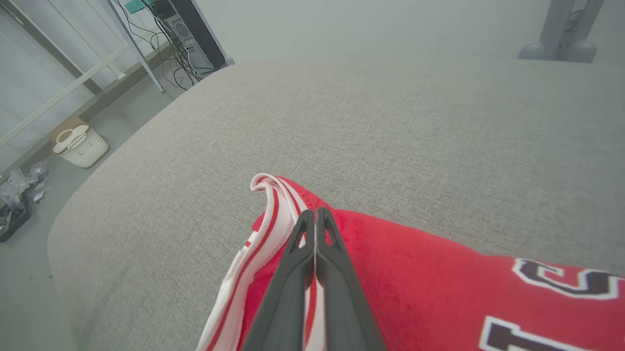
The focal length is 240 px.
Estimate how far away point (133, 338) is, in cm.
17.6
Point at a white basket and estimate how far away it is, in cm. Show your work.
Position in the image: (80, 145)
Edge pixels: (65, 159), (95, 130)
Apparent span = √((95 − 65)² + (159 − 130)²) = 42 px
Physical span ≈ 21.6 cm
Depth = focal length × physical span ÷ apparent span = 240 × 21.6 ÷ 42 = 123.4 cm
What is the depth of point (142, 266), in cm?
21.4
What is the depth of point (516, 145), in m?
0.165
